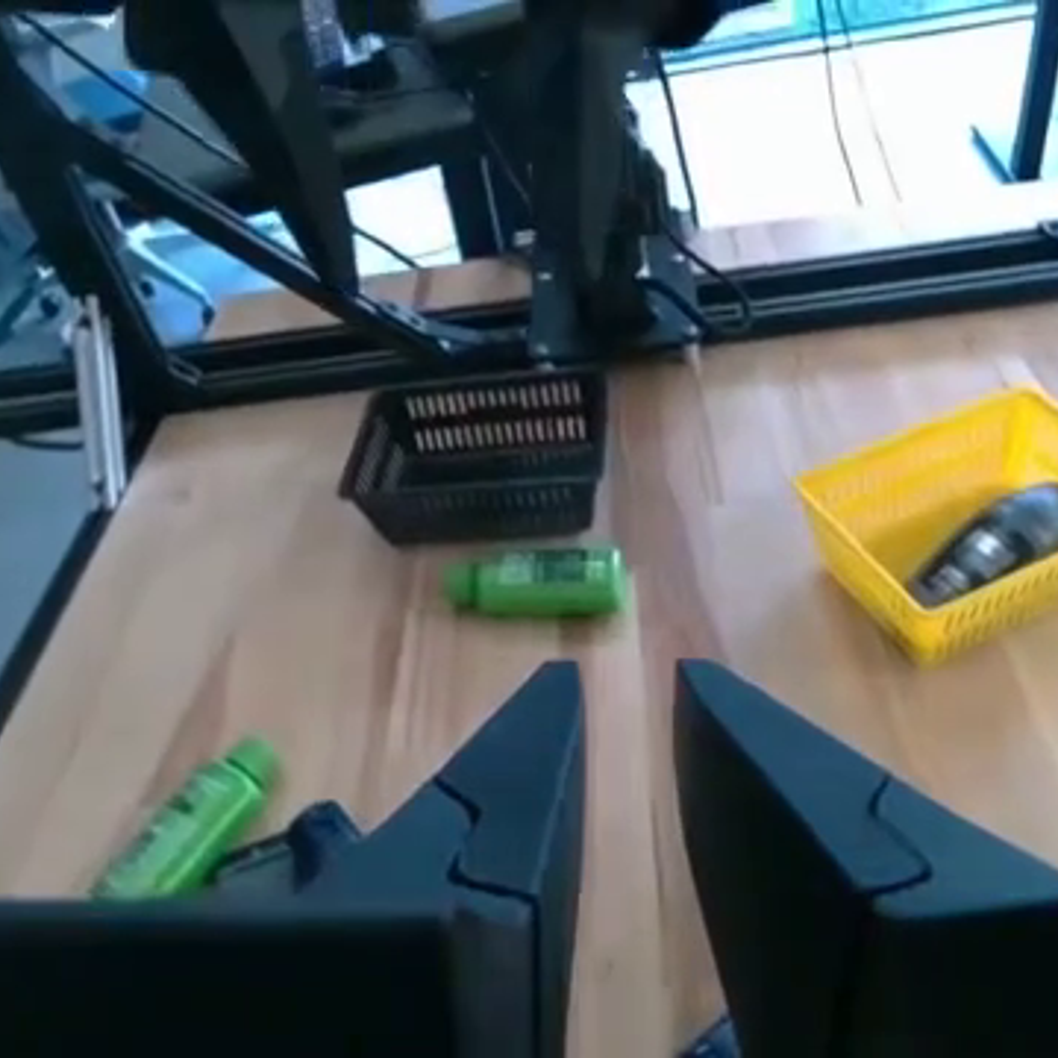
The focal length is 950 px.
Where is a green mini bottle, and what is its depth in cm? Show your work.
Position in the image: (553, 583)
Opposite edges: (445, 581), (627, 581)
Size in pixels = 627 - 445 = 182 px
Actual size ≈ 10.3 cm
Distance = focal length * actual size / size in pixels = 950 * 10.3 / 182 = 53.8 cm
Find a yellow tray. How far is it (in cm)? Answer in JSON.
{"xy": [894, 498], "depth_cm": 51.7}
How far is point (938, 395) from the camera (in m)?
0.61
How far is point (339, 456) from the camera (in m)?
0.67
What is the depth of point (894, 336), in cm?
66.8
